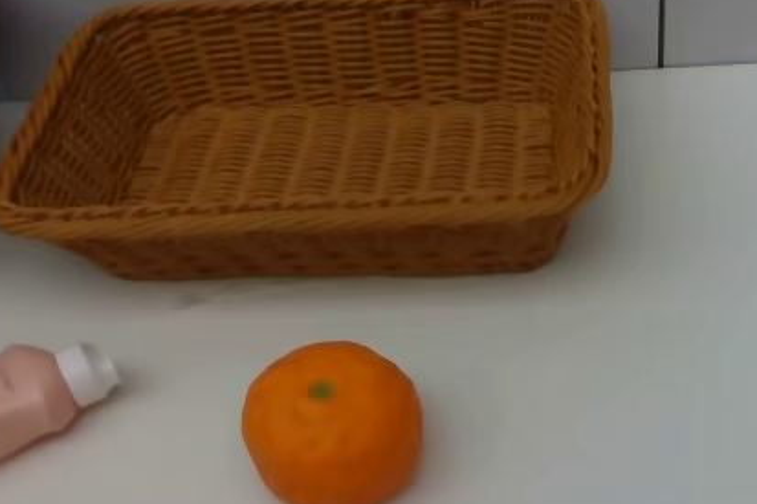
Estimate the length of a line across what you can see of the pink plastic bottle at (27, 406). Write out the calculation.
Physical size ≈ 4.1 cm
Edge pixels: (0, 354), (44, 439)
Apparent size = √((44 - 0)² + (439 - 354)²) = 96 px
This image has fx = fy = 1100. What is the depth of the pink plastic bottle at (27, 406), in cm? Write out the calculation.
Depth = focal length × physical size / apparent size = 1100 × 4.1 / 96 = 47.0 cm
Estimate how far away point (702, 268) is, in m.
0.555
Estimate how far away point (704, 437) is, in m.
0.479
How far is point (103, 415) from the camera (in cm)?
50.7
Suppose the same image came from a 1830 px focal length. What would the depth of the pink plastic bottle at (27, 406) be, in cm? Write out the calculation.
Depth = focal length × physical size / apparent size = 1830 × 4.1 / 96 = 78.2 cm
